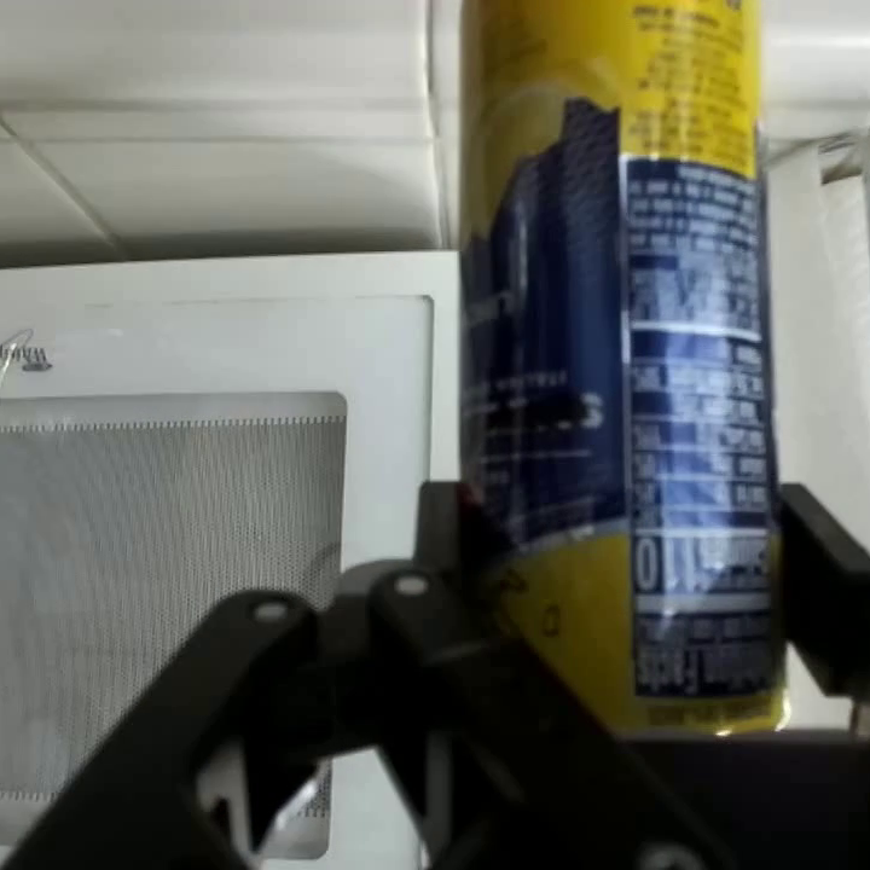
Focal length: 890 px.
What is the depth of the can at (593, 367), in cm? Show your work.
Actual size ~ 5.0 cm
Edge pixels: (463, 372), (768, 361)
Size in the image = sqrt((768 - 463)**2 + (372 - 361)**2) = 305 px
Depth = focal length * actual size / size in the image = 890 * 5.0 / 305 = 14.6 cm
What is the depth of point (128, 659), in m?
0.364
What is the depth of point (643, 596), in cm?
13.0
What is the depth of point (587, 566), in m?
0.132
